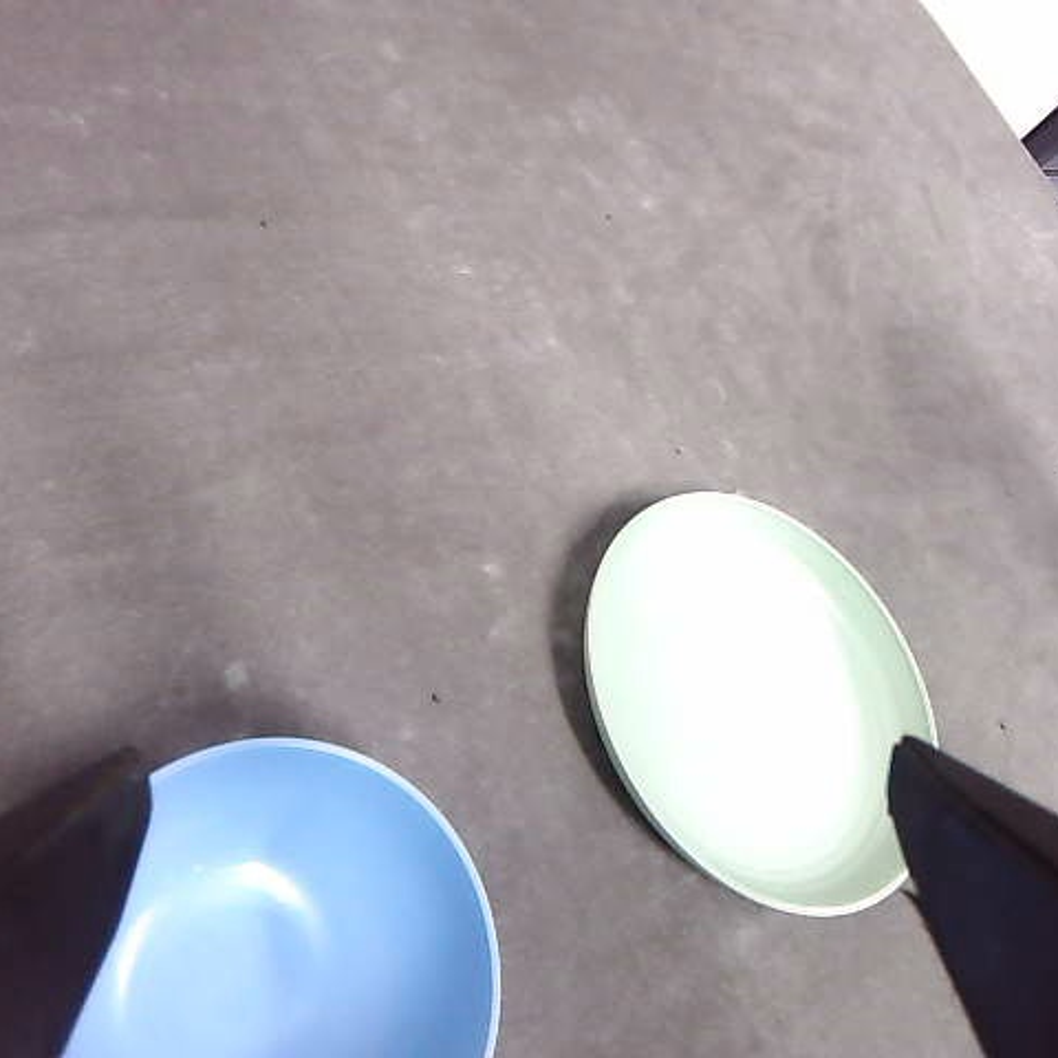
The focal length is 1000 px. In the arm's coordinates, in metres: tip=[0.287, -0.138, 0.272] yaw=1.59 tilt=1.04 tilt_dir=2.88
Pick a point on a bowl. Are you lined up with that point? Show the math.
Bowl: at (298, 904)
Spot straight below the gripper: (184, 1056)
Gap right in the image: about 0.029 m
Gap up in the image: about 0.046 m
Image right, in the arm's axes = (cos(yaw), sin(yaw)) = (cos(1.59), sin(1.59)) = (-0.019, 1.000)
Image up, in the arm's axes = (-sin(yaw), cos(yaw)) = (-1.000, -0.019)
Move = gap right * image right + gap up * image up = 0.029 * (-0.019, 1.000) + 0.046 * (-1.000, -0.019) = (-0.047, 0.028) m
Target = tip + move = (0.287, -0.138) + (-0.047, 0.028) = (0.240, -0.110) m
Distance to move = sqrt((-0.047)^2 + 0.028^2) = 0.055 m
Lined up (within 0.02 m)? 0.055 >= 0.02, so no
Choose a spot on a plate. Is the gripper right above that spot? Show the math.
Plate: at (754, 695)
Spot straight below the gripper: (184, 1056)
Gap right in the image: about 0.237 m
Gap up in the image: about 0.166 m
Image right, in the arm's axes = (cos(yaw), sin(yaw)) = (cos(1.59), sin(1.59)) = (-0.019, 1.000)
Image up, in the arm's axes = (-sin(yaw), cos(yaw)) = (-1.000, -0.019)
Move = gap right * image right + gap up * image up = 0.237 * (-0.019, 1.000) + 0.166 * (-1.000, -0.019) = (-0.171, 0.234) m
Target = tip + move = (0.287, -0.138) + (-0.171, 0.234) = (0.116, 0.096) m
Distance to move = sqrt((-0.171)^2 + 0.234^2) = 0.290 m
Lined up (within 0.02 m)? 0.290 >= 0.02, so no
